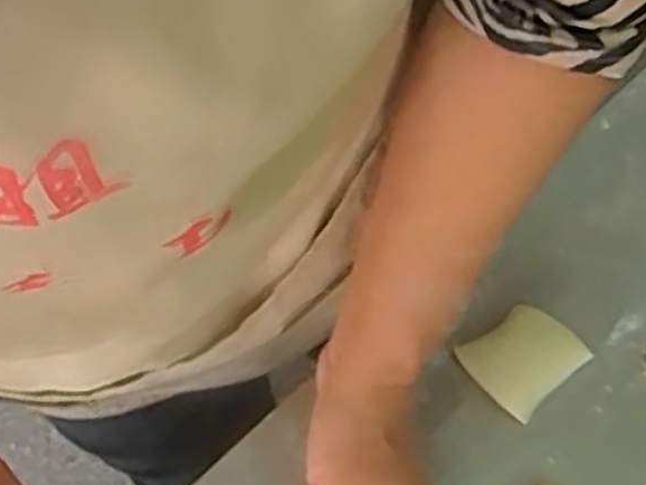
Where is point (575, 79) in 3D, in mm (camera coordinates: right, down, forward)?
(100, -64, 349)

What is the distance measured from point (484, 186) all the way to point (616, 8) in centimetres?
8.6

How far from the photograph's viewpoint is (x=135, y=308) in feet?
1.065

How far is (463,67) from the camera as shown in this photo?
1.183 ft

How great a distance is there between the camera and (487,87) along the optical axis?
357 mm

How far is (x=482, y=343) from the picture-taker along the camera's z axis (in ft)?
1.695

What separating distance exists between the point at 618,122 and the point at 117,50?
46.8cm

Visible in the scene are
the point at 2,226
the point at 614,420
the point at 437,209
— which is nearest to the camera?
the point at 2,226

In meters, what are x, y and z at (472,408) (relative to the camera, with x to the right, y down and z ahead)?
(0.093, 0.104, 0.537)

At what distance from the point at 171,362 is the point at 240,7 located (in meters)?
0.234

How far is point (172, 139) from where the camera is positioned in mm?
210

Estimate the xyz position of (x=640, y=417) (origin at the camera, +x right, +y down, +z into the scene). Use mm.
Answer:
(200, 109, 525)

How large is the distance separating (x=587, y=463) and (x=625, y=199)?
0.577 feet

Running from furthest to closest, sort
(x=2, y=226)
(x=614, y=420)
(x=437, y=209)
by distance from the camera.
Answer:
(x=614, y=420) > (x=437, y=209) > (x=2, y=226)

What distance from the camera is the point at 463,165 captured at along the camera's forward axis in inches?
14.52

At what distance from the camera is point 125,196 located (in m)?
0.222

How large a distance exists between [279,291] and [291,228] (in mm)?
57

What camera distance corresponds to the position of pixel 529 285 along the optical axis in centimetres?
55.5

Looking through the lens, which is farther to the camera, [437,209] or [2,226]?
[437,209]

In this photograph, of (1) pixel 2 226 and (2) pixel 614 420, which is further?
(2) pixel 614 420

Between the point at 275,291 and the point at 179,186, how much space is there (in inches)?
7.43

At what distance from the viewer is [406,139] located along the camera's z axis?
1.264ft
